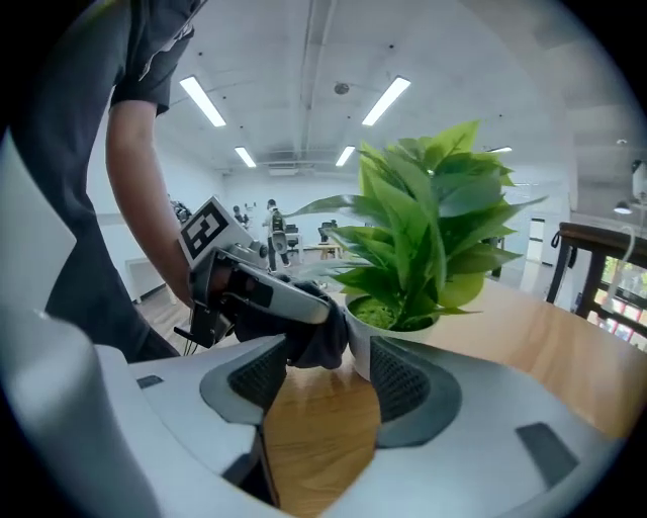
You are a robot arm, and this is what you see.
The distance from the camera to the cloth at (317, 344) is sixteen centimetres.
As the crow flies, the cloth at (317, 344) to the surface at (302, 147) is five hundred thirty-nine centimetres.
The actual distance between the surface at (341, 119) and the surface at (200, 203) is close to four hundred sixty-one centimetres.
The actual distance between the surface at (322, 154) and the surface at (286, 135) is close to one hundred sixty-one centimetres.
